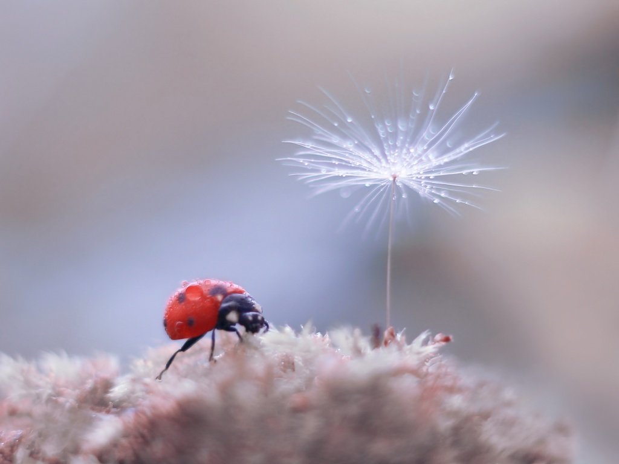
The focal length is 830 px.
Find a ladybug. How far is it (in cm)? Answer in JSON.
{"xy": [210, 312], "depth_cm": 5.2}
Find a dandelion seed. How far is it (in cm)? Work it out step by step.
Position in the image: (390, 154)
Opposite edges: (286, 142), (495, 168)
Size in pixels = sqrt((495 - 286)**2 + (168 - 142)**2) = 211 px
Real size ~ 1.5 cm
Depth = focal length * real size / size in pixels = 830 * 1.5 / 211 = 5.9 cm
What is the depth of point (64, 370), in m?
0.051
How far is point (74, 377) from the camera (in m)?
0.050
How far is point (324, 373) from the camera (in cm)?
4.2
